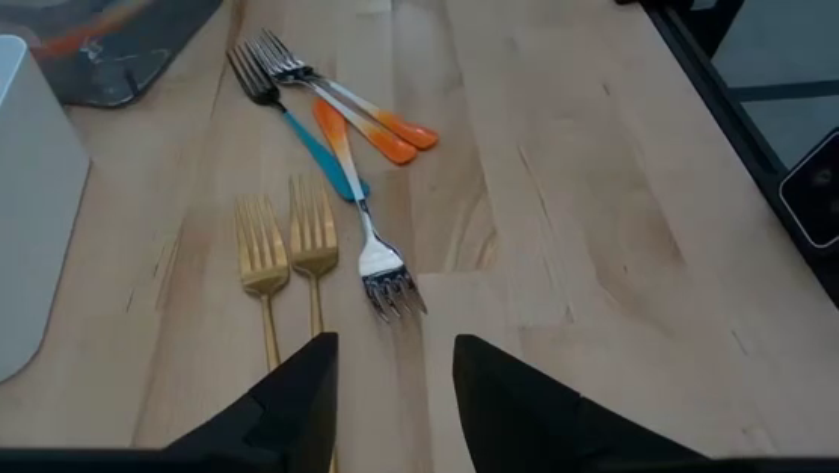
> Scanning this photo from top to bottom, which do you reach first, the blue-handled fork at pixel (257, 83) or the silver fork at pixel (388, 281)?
the blue-handled fork
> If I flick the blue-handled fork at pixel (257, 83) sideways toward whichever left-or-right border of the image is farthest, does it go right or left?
right
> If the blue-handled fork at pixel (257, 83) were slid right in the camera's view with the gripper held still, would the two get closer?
yes
